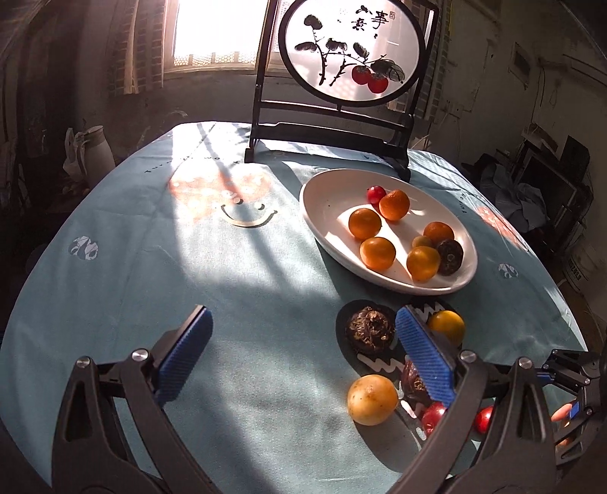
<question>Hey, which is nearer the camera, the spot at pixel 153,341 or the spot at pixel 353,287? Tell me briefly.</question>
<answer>Going with the spot at pixel 153,341.</answer>
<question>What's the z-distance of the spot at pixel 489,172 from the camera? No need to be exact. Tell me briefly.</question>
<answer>The camera is 91 centimetres from the spot at pixel 489,172.</answer>
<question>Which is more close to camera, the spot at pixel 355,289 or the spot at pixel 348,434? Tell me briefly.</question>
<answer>The spot at pixel 348,434 is the nearer one.</answer>
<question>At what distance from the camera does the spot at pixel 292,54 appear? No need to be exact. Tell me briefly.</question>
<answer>About 37 centimetres from the camera.</answer>
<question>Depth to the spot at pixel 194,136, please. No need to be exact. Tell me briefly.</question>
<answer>About 49 centimetres.</answer>
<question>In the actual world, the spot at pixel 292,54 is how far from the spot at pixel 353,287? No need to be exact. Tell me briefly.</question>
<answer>The distance is about 46 centimetres.</answer>
